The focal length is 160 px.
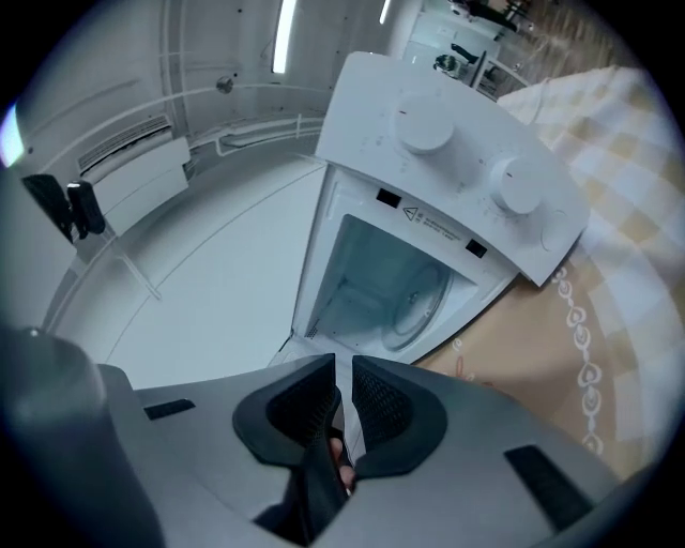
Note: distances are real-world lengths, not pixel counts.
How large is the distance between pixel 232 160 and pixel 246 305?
2.36 metres

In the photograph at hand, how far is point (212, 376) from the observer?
0.61 meters

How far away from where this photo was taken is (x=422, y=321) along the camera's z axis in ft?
0.85

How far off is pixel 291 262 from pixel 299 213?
0.59m

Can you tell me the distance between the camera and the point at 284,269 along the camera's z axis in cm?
106.2

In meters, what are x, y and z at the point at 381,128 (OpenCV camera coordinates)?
(0.026, -0.101, 0.087)

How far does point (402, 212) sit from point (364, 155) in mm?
65

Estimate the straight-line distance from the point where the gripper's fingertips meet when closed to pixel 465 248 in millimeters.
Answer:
155

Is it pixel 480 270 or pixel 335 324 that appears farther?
pixel 335 324

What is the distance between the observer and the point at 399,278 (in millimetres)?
467

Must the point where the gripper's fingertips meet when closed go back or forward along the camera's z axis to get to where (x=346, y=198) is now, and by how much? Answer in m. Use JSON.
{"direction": "forward", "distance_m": 0.049}

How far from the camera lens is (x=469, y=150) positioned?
0.07 metres

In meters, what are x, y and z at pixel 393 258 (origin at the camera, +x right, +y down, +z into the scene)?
(0.141, -0.050, 0.446)

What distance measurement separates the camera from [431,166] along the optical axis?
0.09 m

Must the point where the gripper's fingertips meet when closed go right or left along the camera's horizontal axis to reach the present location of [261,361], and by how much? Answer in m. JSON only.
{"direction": "left", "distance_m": 0.412}

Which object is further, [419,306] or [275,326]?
[275,326]

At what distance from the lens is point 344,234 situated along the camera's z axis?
19.1cm

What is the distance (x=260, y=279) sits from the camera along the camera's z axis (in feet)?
3.21

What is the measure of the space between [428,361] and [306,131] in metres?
3.23

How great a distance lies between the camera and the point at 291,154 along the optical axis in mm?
2247

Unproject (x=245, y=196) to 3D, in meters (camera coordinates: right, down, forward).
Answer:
(-1.015, -0.828, 1.434)

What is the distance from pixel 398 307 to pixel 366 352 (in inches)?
5.52

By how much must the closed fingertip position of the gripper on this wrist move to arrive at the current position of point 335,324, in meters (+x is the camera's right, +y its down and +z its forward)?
(-0.013, 0.069, 0.289)

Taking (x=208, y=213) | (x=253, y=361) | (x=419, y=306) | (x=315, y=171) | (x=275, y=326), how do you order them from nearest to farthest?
1. (x=419, y=306)
2. (x=253, y=361)
3. (x=275, y=326)
4. (x=208, y=213)
5. (x=315, y=171)

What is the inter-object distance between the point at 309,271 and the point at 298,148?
10.840 ft

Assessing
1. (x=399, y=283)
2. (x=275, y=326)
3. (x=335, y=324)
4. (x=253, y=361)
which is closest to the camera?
(x=335, y=324)
